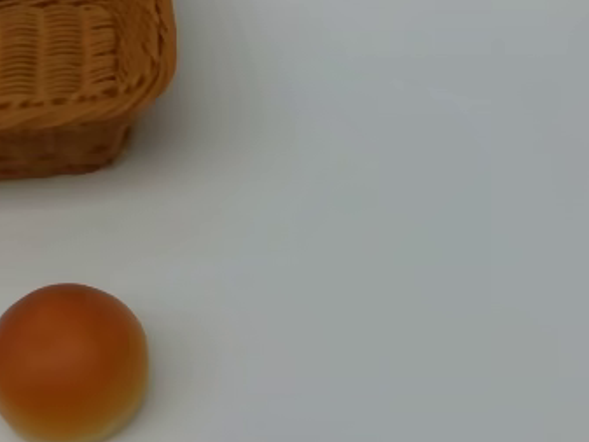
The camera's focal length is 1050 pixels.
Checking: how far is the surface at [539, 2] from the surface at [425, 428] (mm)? approx. 323 millimeters
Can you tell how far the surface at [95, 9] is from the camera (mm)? approx. 637 millimeters
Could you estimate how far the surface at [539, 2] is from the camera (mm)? approx. 658 millimeters
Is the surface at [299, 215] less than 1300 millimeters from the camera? yes
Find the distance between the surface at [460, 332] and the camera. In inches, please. approx. 18.8 inches
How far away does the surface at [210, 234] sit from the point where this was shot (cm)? approx. 52.2 centimeters
